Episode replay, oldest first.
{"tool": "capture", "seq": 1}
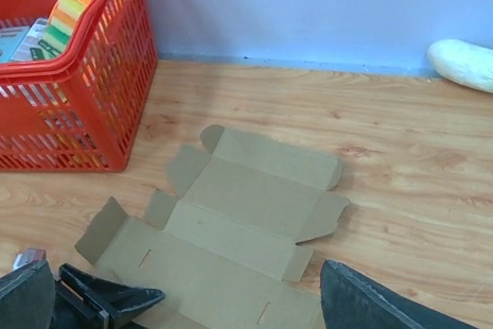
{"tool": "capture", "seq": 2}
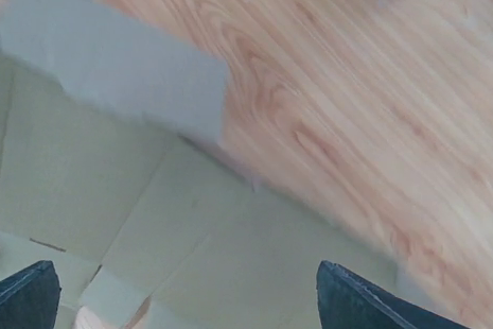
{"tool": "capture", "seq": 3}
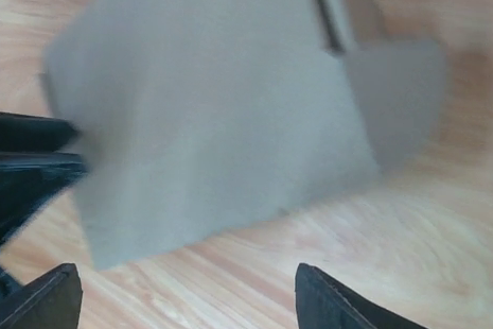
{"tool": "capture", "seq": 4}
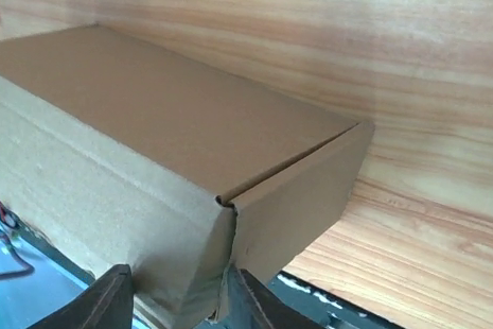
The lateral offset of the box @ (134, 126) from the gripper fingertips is 0.013 meters to the left.
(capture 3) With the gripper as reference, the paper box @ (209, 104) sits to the right.
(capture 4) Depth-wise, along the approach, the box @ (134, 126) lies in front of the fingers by 0.046 meters.
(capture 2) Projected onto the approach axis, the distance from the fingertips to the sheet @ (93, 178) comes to 0.123 meters.
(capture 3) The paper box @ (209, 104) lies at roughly 0.195 meters from the camera.
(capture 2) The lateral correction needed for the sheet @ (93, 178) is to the left.
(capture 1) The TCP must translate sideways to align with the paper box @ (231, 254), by 0.062 meters to the right.
